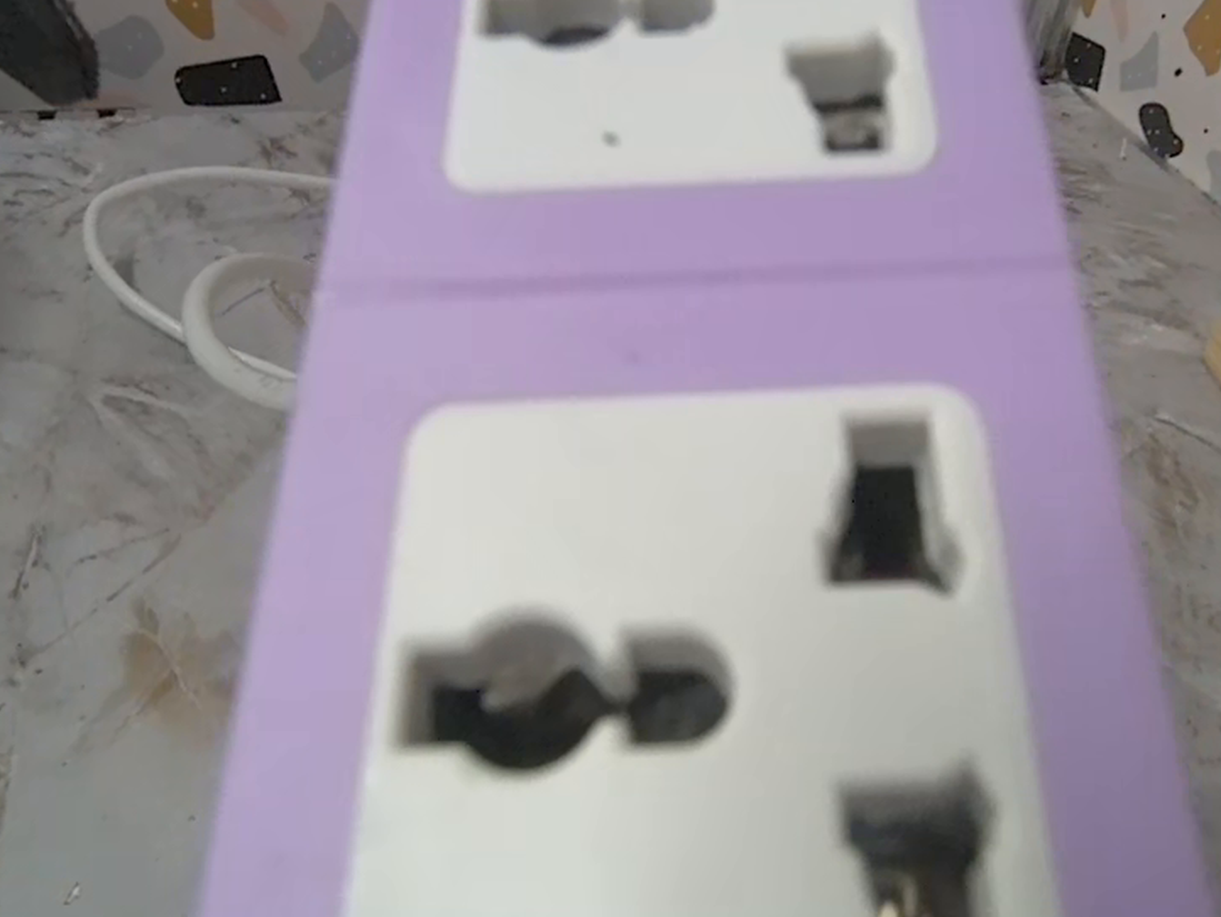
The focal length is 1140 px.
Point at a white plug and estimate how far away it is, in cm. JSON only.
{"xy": [702, 814], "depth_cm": 5.2}
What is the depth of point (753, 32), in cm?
7.8
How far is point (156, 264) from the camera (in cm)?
51.6
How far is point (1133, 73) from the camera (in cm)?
80.7
